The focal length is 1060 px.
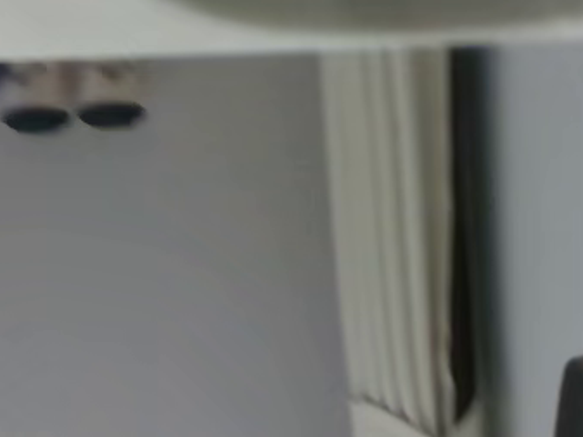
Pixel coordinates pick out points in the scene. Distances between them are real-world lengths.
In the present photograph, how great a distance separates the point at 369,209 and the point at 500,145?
29.3 centimetres

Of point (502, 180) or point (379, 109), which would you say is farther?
point (379, 109)

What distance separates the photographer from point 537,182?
1153mm

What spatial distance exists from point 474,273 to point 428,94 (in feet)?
0.797

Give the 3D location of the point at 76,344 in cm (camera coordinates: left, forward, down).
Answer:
(33.1, 163.9, 19.5)

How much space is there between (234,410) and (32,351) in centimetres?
32.6

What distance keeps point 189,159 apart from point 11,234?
29.6 cm

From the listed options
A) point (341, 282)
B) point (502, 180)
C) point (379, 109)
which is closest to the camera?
point (502, 180)

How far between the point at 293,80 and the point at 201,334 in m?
0.431

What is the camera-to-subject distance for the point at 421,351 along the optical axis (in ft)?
4.615

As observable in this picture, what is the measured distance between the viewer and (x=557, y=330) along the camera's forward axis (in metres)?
1.110

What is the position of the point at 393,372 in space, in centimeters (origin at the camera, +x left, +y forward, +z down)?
(-14.0, 146.5, 21.2)

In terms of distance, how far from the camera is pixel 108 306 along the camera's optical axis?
1647 mm

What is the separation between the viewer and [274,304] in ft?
5.526

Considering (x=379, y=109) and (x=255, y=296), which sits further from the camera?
(x=255, y=296)

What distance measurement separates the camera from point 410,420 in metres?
1.414

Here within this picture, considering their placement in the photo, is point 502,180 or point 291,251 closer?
point 502,180

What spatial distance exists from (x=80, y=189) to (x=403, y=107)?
0.553m

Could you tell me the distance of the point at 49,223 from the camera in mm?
1635

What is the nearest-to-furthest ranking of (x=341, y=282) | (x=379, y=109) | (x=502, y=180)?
(x=502, y=180), (x=379, y=109), (x=341, y=282)

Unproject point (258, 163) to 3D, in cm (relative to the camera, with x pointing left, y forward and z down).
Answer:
(5.2, 168.4, -8.9)

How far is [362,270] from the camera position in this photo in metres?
1.567

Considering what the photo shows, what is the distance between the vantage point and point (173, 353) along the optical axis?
65.40 inches
